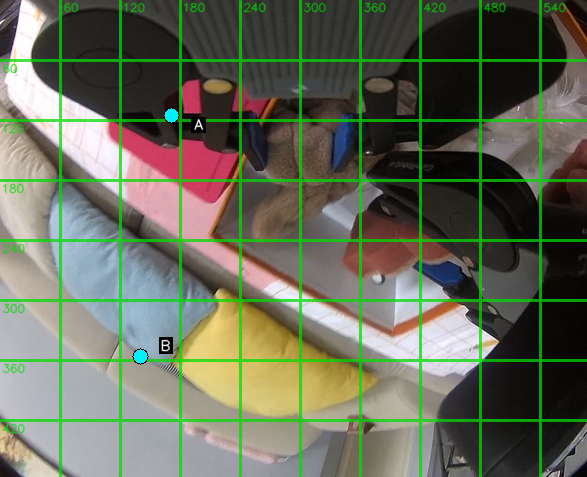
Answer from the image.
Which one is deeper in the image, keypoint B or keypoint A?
keypoint B
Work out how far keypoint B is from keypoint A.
about 1111 mm
